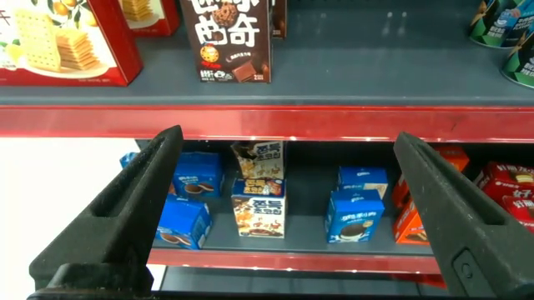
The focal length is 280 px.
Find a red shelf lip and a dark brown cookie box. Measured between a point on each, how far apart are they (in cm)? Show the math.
Red shelf lip: at (267, 121), depth ≈ 31.5 cm
Dark brown cookie box: at (227, 41), depth ≈ 30.0 cm
Offset in the image plane ≈ 9.7 cm
Depth offset = 31.5 - 30.0 = 1.5 cm
Total distance = √(offset in the image plane² + depth offset²) = √(9.7² + 1.5²) = 9.8 cm
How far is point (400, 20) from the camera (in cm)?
45.8
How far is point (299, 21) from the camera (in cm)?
46.9
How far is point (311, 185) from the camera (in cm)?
76.1
